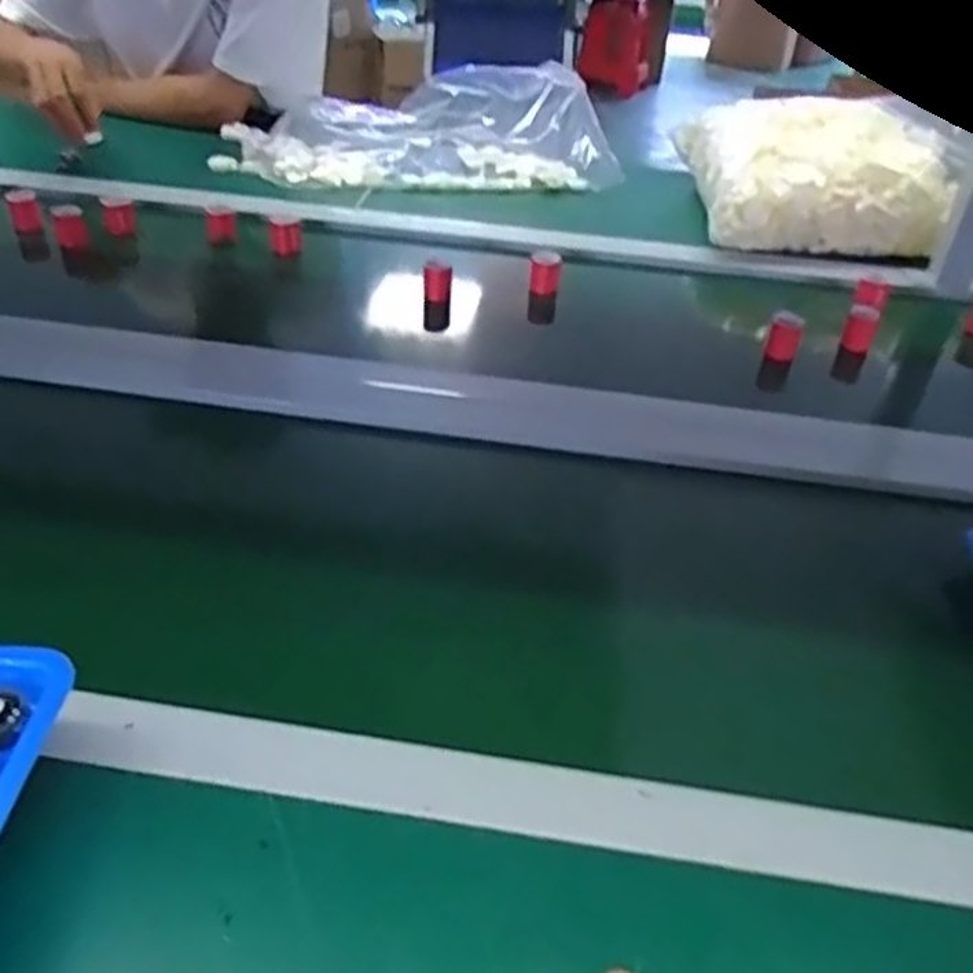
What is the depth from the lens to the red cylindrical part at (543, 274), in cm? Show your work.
Opposite edges: (545, 251), (545, 297)
Real size across the line of sight ≈ 4.9 cm
Size in the image = 297 - 251 = 46 px
Focal length ≈ 870 px
Depth = focal length × real size / size in the image = 870 × 4.9 / 46 = 92.7 cm
